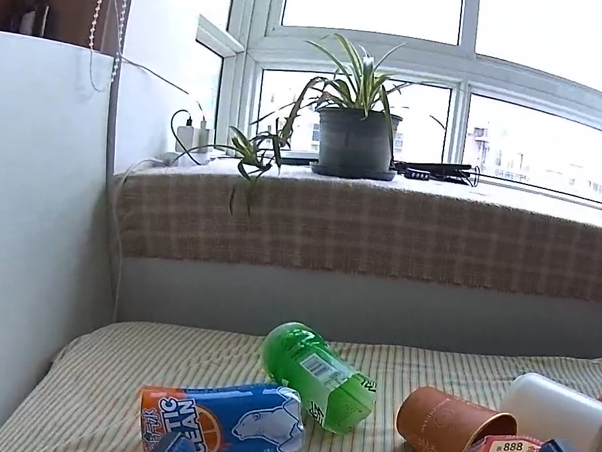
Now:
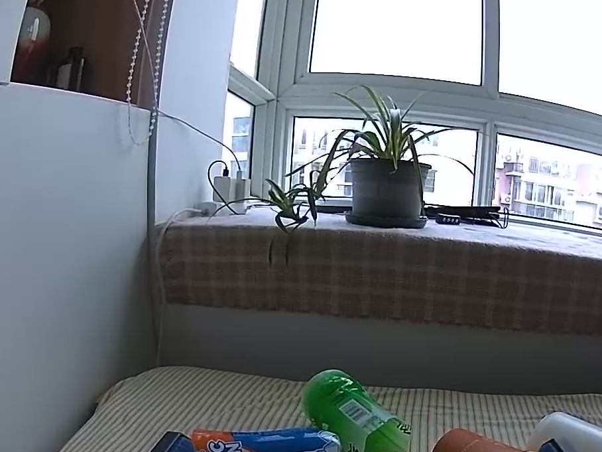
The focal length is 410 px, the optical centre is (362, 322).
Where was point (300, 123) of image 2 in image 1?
[268, 76]
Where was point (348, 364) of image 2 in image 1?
[310, 318]
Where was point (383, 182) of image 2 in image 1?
[352, 134]
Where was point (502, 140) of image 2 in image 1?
[476, 100]
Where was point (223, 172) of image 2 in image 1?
[187, 121]
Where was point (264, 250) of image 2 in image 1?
[226, 199]
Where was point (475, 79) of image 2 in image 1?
[452, 39]
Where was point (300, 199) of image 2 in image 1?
[264, 146]
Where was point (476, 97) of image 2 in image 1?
[452, 57]
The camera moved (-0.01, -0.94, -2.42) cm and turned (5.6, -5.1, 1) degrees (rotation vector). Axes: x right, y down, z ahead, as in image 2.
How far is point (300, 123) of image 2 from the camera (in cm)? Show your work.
Same point in image 1: (268, 76)
Lens distortion: too large to triangulate
Depth by eye ~ 123.1 cm
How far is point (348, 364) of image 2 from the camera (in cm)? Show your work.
Same point in image 1: (310, 318)
Lens distortion: small
With the camera's turn undone = (310, 318) rotated by (-5.6, 5.1, -1) degrees = (347, 359)
Disparity in y = 359 - 364 = -5 px, too small to triangulate
Depth by eye ~ 63.8 cm
